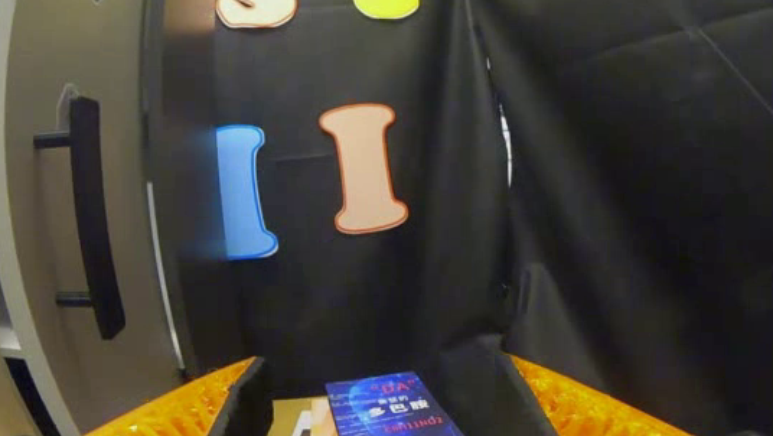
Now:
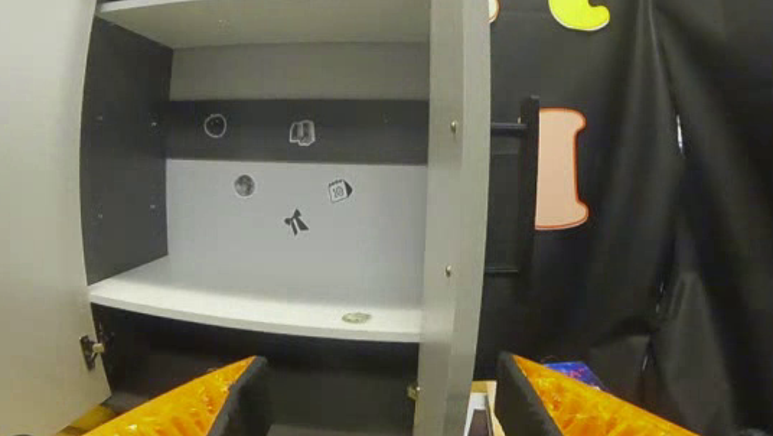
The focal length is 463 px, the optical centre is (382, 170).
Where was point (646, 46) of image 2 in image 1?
[463, 29]
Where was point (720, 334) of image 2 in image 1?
[577, 326]
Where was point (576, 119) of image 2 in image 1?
[382, 113]
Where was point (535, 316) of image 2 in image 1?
[369, 324]
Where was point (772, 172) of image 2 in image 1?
[602, 149]
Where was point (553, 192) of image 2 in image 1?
[364, 193]
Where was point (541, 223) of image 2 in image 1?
[353, 226]
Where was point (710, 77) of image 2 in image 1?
[527, 54]
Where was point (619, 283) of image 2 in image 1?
[457, 281]
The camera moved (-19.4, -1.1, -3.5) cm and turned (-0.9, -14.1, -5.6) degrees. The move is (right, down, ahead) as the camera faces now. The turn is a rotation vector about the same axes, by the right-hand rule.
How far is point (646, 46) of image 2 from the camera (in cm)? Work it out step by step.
Match in image 1: (463, 29)
Lens distortion: too large to triangulate
Estimated depth ≈ 103.9 cm
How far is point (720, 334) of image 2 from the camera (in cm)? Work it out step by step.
Match in image 1: (577, 326)
Lens distortion: too large to triangulate
Estimated depth ≈ 79.9 cm
